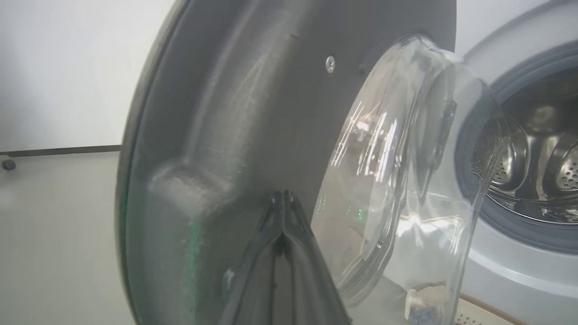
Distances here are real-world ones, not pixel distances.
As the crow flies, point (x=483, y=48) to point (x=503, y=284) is 16.9 inches.
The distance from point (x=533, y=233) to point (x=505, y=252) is 2.4 inches.
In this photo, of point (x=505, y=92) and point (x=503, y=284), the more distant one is point (x=503, y=284).
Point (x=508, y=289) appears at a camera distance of 15.6 inches.
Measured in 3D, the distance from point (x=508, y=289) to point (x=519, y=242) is 3.9 inches.
